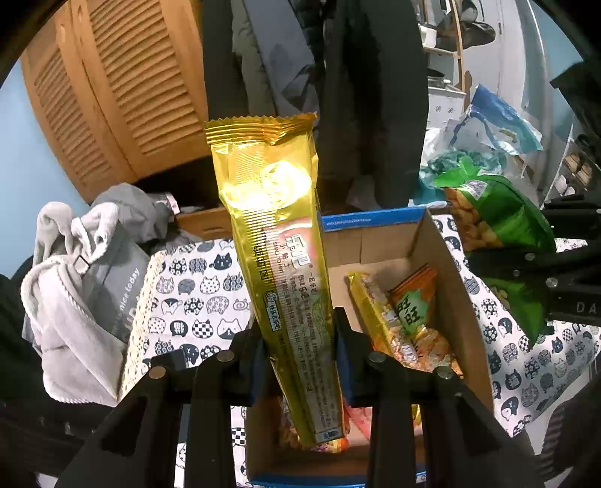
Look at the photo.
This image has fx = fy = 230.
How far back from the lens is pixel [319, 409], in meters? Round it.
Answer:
about 0.11 m
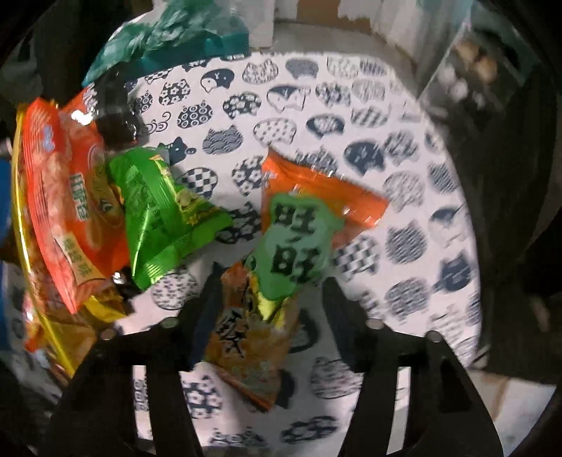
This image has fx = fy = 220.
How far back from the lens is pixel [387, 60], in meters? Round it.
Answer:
about 0.85 m
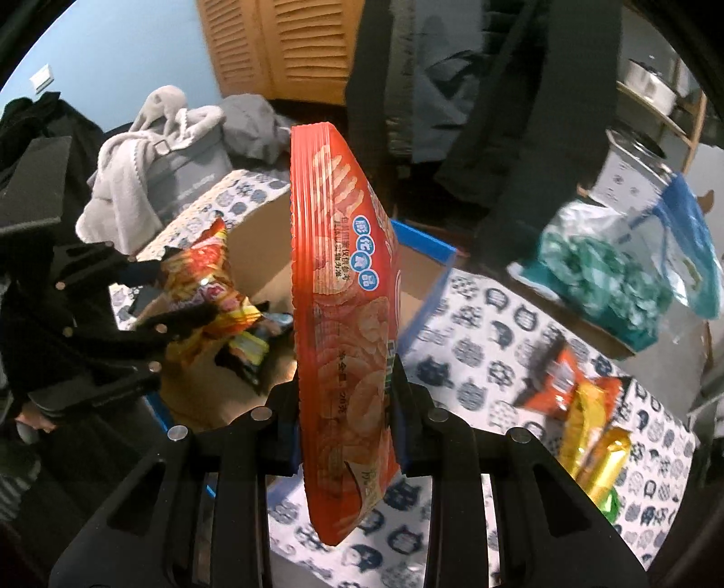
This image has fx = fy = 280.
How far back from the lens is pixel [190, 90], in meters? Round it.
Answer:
about 0.76 m
